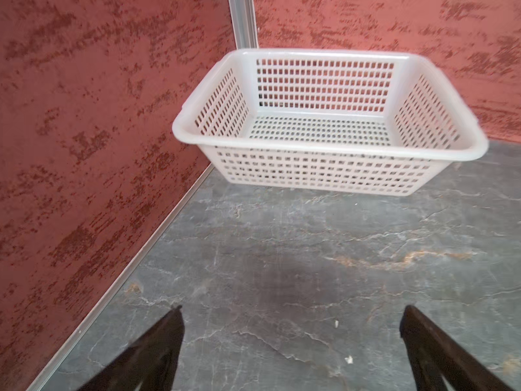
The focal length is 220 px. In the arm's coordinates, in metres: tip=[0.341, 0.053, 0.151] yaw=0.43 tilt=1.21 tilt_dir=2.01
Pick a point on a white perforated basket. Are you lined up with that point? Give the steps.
White perforated basket: at (320, 169)
Going straight down, the gripper lands at: (291, 369)
Offset right in the image ≈ 0.036 m
Offset up in the image ≈ 0.180 m
Image right, in the arm's axes = (cos(yaw), sin(yaw)) = (cos(0.43), sin(0.43)) = (0.909, 0.417)
Image up, in the arm's axes = (-sin(yaw), cos(yaw)) = (-0.417, 0.909)
Move = offset right · image right + offset up · image up = 0.036 · (0.909, 0.417) + 0.180 · (-0.417, 0.909) = (-0.042, 0.179) m
Target = tip + move = (0.341, 0.053) + (-0.042, 0.179) = (0.299, 0.232) m
Length of the move = √((-0.042)² + 0.179²) = 0.184 m
Lined up (within 0.02 m)? 0.184 ≥ 0.02, so no
